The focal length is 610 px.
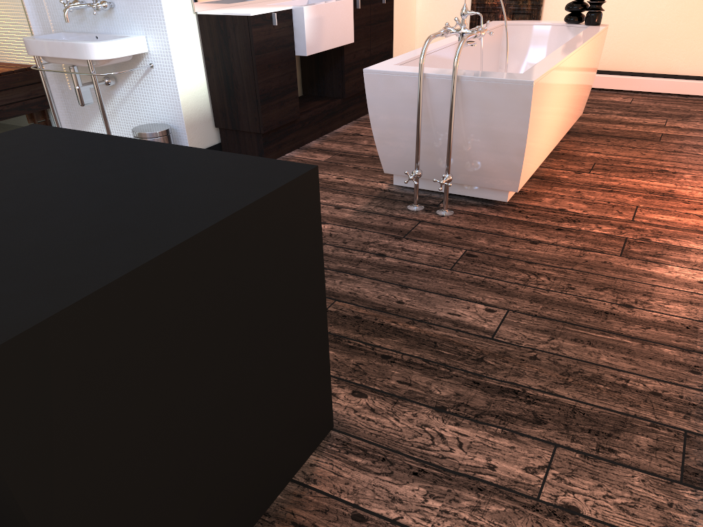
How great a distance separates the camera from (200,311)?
1032 mm

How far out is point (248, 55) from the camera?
11.2 ft

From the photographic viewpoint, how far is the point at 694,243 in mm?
2671

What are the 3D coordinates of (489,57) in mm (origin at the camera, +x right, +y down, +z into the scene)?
(968, -1613, 4255)

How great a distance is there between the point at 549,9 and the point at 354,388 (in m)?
4.93

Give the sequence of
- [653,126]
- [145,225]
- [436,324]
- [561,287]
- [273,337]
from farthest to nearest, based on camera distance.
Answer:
[653,126]
[561,287]
[436,324]
[273,337]
[145,225]

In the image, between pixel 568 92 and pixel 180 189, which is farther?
pixel 568 92

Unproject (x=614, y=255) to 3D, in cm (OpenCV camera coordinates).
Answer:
(112, -14, 259)

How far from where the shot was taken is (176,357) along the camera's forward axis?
1.01 meters

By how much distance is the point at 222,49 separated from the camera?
3.48 metres

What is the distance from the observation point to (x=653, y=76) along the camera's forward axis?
5.23 metres

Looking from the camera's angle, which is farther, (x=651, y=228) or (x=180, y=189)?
(x=651, y=228)

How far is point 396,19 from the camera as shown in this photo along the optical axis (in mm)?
5712

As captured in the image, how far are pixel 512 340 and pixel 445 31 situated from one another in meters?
1.59

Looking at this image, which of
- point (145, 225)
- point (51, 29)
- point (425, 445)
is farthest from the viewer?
point (51, 29)

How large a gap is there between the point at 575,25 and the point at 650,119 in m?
0.93

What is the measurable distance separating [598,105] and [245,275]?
4.63m

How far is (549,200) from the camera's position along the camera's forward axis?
316 cm

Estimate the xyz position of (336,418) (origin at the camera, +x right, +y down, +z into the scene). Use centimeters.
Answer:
(-4, 38, 175)

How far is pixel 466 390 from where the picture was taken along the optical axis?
1.84 m

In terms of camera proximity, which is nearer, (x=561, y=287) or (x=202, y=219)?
(x=202, y=219)

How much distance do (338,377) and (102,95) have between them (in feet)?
9.14

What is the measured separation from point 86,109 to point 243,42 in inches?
47.5
